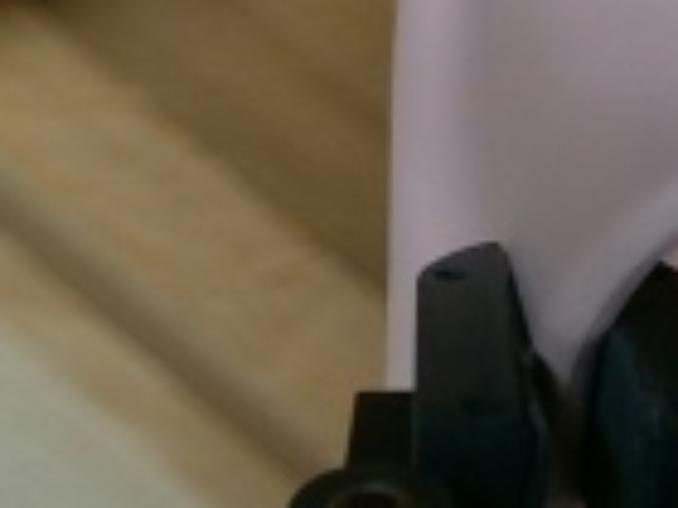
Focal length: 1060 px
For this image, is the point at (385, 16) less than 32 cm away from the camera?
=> yes
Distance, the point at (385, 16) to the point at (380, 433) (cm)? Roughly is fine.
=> 10 cm
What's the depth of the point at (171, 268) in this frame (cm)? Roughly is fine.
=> 15 cm
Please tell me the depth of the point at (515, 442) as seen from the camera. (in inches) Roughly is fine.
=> 3 in
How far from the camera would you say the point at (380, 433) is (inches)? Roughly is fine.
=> 3 in
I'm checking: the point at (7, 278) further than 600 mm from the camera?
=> no
